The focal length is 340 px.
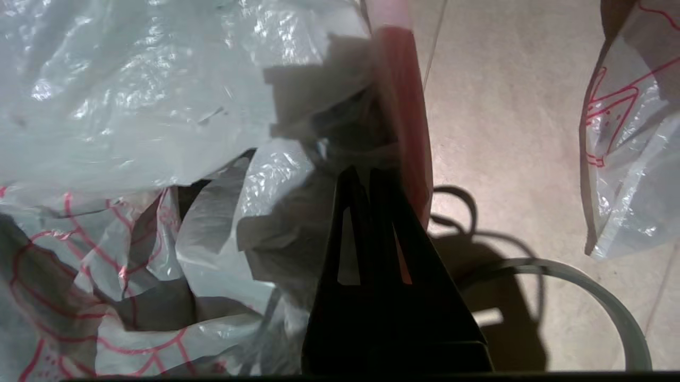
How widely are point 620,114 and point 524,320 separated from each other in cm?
24.1

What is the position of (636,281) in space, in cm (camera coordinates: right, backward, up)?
(32.7, -37.4, -10.1)

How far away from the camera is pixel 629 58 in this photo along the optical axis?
0.33m

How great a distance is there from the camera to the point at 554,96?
1.215ft

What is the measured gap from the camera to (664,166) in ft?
1.03

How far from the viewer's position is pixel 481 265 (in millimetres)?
393

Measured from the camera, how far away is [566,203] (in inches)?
14.83

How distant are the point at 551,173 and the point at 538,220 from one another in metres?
0.05

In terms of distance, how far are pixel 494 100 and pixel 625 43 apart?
12.6 cm

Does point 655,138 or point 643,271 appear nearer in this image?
point 655,138

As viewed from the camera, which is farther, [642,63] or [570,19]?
[570,19]

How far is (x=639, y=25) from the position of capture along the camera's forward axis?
0.32 m

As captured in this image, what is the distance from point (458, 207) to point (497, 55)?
6.83 inches

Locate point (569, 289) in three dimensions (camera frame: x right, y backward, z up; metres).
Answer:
(0.258, -0.383, -0.113)

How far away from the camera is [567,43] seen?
1.201ft

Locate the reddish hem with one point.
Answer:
(407,121)

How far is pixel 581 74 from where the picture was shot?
36.6cm

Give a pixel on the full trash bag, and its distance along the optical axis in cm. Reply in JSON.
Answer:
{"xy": [627, 159], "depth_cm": 33.0}

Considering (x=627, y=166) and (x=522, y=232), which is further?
(x=522, y=232)
